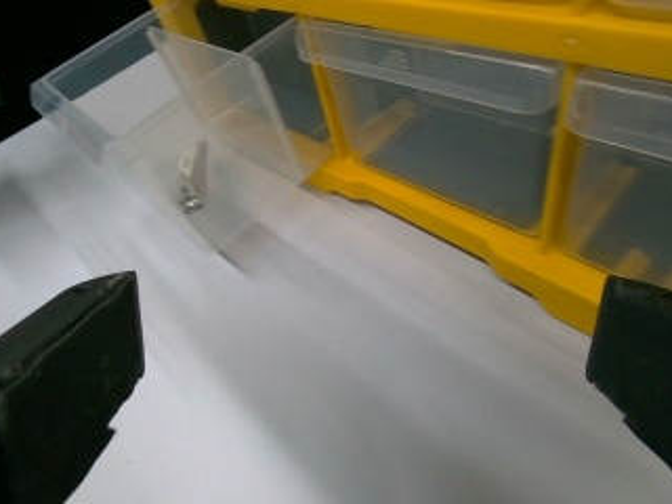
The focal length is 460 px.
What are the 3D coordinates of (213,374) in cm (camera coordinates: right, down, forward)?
(-5.9, 5.9, 21.7)

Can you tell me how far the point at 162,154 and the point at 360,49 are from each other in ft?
0.305

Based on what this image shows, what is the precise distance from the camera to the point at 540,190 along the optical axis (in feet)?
0.580

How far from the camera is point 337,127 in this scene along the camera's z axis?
9.81 inches

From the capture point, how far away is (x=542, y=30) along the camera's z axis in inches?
5.11

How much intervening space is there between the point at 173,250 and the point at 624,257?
0.237 meters

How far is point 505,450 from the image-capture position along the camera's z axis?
0.166 metres

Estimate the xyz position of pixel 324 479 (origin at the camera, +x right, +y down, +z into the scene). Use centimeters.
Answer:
(-0.5, 8.8, 17.5)

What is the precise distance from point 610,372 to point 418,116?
0.467 feet

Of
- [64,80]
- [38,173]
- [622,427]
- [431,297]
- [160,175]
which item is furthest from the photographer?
[38,173]

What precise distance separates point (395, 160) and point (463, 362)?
103 mm

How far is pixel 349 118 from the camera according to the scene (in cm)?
23.6

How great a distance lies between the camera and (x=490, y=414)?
0.176 meters

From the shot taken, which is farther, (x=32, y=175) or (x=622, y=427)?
(x=32, y=175)

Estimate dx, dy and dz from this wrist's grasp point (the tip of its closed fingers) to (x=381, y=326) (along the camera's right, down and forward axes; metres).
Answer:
(0.016, 0.028, 0.100)

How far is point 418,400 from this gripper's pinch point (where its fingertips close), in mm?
95

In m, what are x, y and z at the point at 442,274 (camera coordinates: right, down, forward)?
(0.051, 0.011, 0.223)

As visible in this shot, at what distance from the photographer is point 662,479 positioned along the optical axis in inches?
5.95

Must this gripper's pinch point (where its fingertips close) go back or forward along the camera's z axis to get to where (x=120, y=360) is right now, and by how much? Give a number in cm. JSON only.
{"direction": "back", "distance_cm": 3.3}

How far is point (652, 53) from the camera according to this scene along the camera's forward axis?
0.115 metres

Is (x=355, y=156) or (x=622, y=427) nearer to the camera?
(x=622, y=427)

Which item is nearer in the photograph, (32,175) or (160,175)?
(160,175)

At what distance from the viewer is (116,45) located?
0.856 ft

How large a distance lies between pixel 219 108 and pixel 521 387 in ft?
0.564

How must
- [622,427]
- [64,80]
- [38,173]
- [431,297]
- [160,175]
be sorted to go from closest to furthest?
1. [622,427]
2. [160,175]
3. [431,297]
4. [64,80]
5. [38,173]

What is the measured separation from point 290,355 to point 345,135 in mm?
121

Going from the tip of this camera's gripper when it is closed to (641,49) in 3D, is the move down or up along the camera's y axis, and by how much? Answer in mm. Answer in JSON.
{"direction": "up", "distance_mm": 57}
